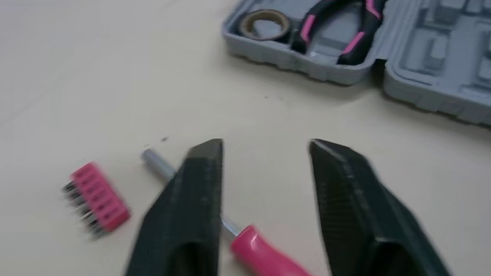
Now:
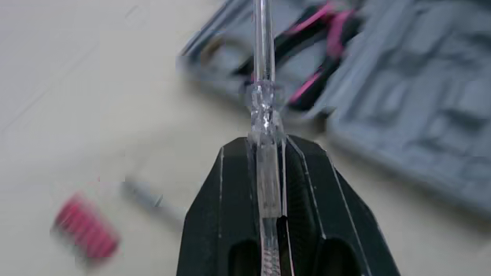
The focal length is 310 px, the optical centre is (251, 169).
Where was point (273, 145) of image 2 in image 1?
moved
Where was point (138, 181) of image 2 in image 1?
[165, 152]
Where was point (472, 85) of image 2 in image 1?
out of view
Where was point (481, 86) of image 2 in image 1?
out of view
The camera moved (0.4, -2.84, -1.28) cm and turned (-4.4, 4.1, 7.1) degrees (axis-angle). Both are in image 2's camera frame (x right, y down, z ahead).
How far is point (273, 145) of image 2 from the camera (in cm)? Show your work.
In image 1: it moved, so can't triangulate
Depth by eye ≈ 8.7 cm
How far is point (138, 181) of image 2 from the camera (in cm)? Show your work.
In image 1: (165, 152)
Lens distortion: small
Without the rotation = (165, 152) rotated by (4.4, -4.1, -7.1) degrees = (137, 140)
Shift in y = 140 − 181 = -41 px
Pixels from centre = 140 − 169 = -29 px
Depth = (focal length × move down − pixels from centre × move ahead) / shift = (310 × (-2.84) − (-29) × (-1.28)) / (-41) = (-880.4 − 37.12) / (-41) = -917.52 / (-41) = 22.4 cm
